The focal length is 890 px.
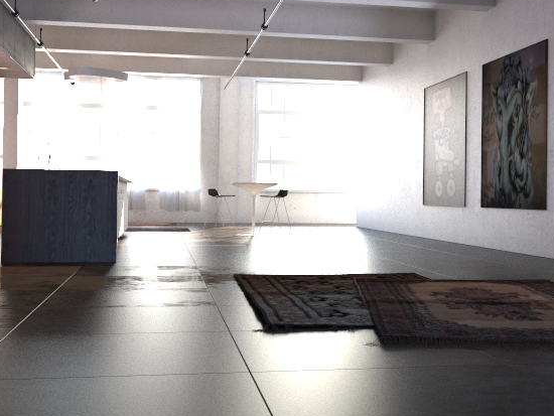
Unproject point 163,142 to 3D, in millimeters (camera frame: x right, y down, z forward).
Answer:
(-2887, -1686, 23182)

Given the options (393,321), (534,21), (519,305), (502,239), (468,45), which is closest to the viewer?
(393,321)

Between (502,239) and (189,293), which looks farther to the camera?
(502,239)

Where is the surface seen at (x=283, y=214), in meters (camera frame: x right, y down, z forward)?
(0.19, 0.16, 23.81)

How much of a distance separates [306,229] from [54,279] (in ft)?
39.9

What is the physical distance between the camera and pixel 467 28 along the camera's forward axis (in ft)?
44.7

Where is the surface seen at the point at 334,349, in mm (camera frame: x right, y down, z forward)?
(273, 659, 4186)

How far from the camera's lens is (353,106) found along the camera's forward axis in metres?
24.1

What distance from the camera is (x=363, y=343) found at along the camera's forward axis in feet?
14.2

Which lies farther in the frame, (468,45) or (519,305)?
(468,45)

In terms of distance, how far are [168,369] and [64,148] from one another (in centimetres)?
1990

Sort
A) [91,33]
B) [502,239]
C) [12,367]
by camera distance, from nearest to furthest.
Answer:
[12,367], [502,239], [91,33]

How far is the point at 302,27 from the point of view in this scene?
15.1m

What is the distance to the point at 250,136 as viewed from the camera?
23.5m

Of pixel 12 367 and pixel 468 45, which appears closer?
pixel 12 367

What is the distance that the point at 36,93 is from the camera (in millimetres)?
22912

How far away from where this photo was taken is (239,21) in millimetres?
14932

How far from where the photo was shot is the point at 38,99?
22777 millimetres

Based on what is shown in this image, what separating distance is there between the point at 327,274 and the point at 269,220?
1567 cm

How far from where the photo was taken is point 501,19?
12251 millimetres

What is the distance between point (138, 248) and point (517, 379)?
899cm

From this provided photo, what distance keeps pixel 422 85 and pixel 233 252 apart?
6.36 metres

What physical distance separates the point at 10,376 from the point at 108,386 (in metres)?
0.45
